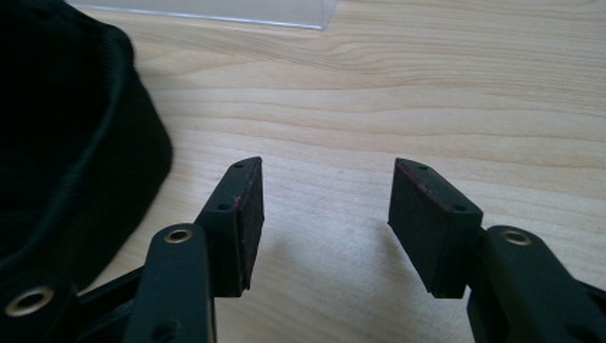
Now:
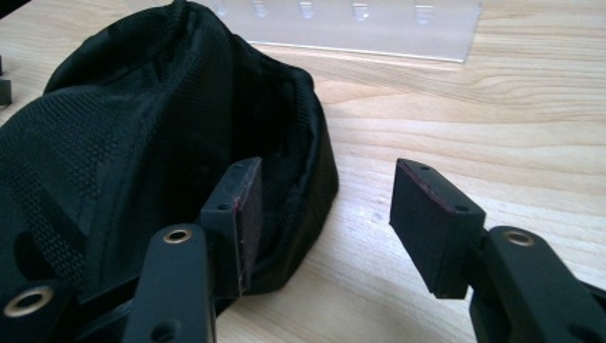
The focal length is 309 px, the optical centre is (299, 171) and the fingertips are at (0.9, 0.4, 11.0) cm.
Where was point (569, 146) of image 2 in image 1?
[409, 109]
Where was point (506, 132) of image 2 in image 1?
[354, 97]
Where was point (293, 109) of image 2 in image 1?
[100, 73]
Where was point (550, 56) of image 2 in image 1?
[402, 23]
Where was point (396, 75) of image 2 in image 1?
[255, 43]
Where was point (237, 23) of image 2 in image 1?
out of view
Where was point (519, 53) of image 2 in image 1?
[375, 20]
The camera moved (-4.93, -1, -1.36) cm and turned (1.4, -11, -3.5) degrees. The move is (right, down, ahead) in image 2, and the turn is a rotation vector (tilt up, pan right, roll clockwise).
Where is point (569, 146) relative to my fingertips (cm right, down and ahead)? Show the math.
In image 1: (409, 109)
Lens distortion: small
Corrected for the turn = (409, 109) rotated by (-1.4, 11, 3.5) degrees = (485, 121)
Parallax in x = 485 - 569 = -84 px
Pixels from centre = 485 - 299 = 186 px
Depth = (focal length * move right - pixels from centre * move ahead) / parallax = (309 * (-4.93) - 186 * (-1.36)) / (-84) = (-1523.37 - (-252.96)) / (-84) = -1270.41 / (-84) = 15.1 cm
Right of the camera: about 13.4 cm
Down from the camera: about -1.3 cm
From the fingertips = (right, down, depth) - fingertips = (13.4, -1.3, 15.1) - (0.9, 0.4, 11.0) = (12.5, -1.7, 4.1) cm
Between the fingers? no
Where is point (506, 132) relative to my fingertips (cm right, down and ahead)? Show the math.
In image 1: (354, 97)
Lens distortion: small
Corrected for the turn = (354, 97) rotated by (-1.4, 11, 3.5) degrees = (422, 107)
Parallax in x = 422 - 506 = -84 px
Pixels from centre = 422 - 299 = 123 px
Depth = (focal length * move right - pixels from centre * move ahead) / parallax = (309 * (-4.93) - 123 * (-1.36)) / (-84) = (-1523.37 - (-167.28)) / (-84) = -1356.09 / (-84) = 16.1 cm
Right of the camera = (x - centre x) * depth / focal length = (506 - 299) * 16.1 / 309 = 10.8 cm
Down from the camera = (y - centre y) * depth / focal length = (132 - 171) * 16.1 / 309 = -2.0 cm
From the fingertips = (right, down, depth) - fingertips = (10.8, -2.0, 16.1) - (0.9, 0.4, 11.0) = (9.9, -2.4, 5.1) cm
Between the fingers? no
